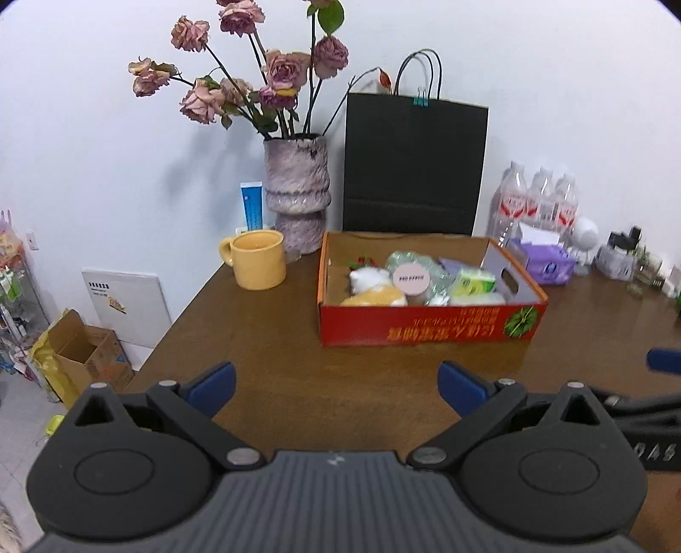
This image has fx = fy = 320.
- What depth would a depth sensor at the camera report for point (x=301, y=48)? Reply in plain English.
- It's roughly 520 millimeters from the lens.
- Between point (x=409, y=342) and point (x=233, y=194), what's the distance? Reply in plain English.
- I get 551 millimeters.
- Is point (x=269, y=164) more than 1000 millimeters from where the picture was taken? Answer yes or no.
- no
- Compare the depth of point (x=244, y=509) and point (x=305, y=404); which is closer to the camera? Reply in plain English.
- Pretty sure it's point (x=244, y=509).
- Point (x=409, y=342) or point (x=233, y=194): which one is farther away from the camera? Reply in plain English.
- Point (x=233, y=194).
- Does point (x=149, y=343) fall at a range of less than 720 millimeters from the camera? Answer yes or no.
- no
